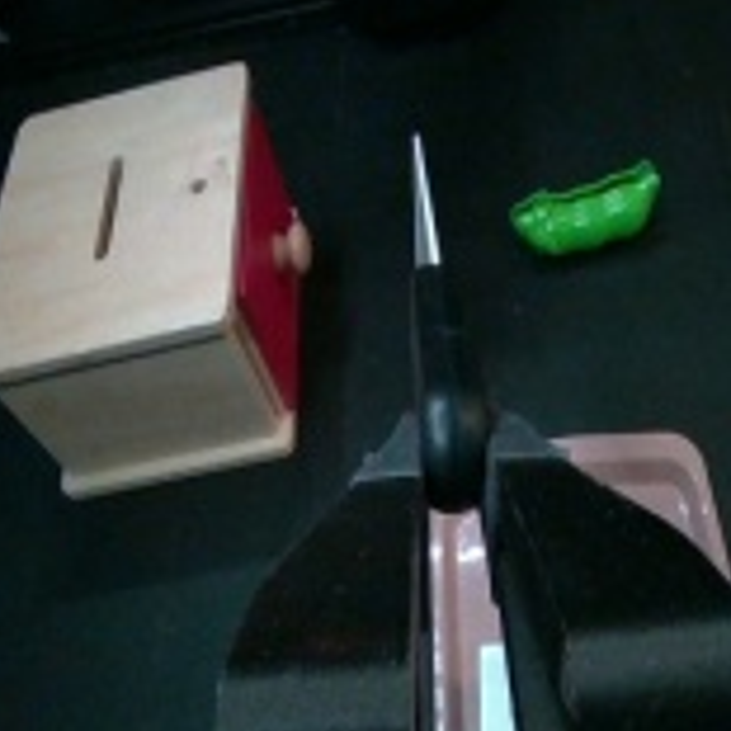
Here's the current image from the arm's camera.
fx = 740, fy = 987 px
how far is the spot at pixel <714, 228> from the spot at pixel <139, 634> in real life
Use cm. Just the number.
38.1
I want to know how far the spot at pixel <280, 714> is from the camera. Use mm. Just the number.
74
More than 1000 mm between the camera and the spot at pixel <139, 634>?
No.
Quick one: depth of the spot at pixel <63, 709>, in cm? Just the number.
41.4
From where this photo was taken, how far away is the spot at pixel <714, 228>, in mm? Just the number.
437
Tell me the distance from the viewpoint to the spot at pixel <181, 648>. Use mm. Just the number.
411
